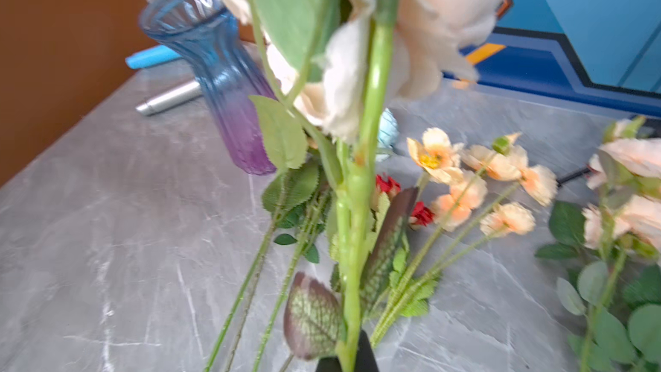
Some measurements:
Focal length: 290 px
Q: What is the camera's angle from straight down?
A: 36°.
